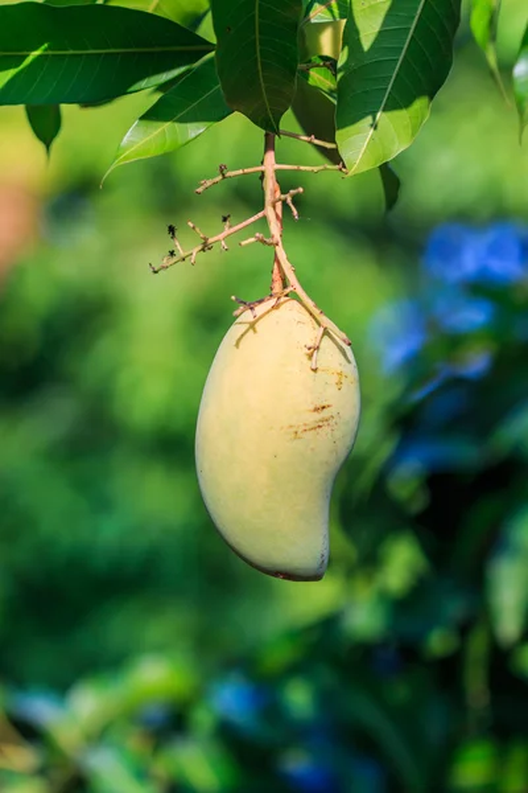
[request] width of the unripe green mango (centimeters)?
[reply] 7 cm.
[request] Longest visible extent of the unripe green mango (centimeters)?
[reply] 12 cm.
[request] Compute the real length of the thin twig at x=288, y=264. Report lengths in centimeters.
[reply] 10 cm.
